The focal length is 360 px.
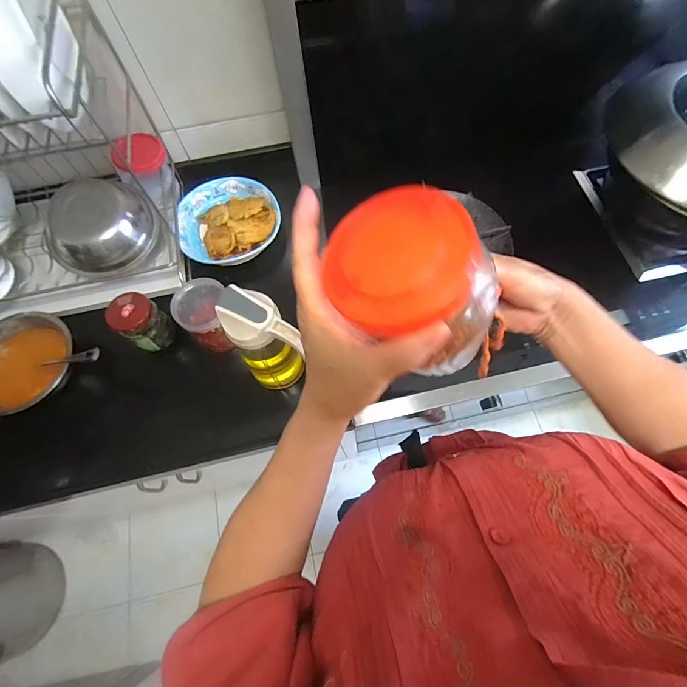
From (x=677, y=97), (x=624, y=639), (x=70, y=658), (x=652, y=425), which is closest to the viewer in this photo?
(x=624, y=639)

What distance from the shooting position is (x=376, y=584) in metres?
0.249

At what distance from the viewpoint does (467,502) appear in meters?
0.277

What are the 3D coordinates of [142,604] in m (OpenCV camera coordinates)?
(-0.641, 0.834, 1.166)

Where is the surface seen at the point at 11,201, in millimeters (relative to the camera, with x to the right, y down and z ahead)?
(-581, -248, 654)

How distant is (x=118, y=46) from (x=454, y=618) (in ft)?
2.656

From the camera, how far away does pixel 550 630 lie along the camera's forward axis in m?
0.188

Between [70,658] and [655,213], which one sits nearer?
[655,213]

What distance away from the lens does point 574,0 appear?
0.722 meters

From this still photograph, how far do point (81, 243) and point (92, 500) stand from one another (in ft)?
3.389

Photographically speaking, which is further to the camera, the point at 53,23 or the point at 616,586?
the point at 53,23

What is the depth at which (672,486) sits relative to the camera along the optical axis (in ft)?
0.775

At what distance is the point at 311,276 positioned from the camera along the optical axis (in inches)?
9.47

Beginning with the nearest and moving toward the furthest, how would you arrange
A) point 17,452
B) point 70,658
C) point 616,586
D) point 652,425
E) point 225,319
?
point 616,586, point 652,425, point 225,319, point 17,452, point 70,658

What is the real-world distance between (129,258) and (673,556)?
76.2 cm

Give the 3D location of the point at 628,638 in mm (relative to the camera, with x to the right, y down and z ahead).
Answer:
(139, 143, 170)

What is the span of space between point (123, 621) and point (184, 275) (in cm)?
126.3

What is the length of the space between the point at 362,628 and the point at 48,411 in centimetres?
66.0

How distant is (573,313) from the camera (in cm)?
32.3

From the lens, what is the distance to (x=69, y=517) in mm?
1205

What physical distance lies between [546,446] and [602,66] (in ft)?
3.033

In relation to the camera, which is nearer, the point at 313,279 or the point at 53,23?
the point at 313,279

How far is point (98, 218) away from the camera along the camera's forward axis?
618mm
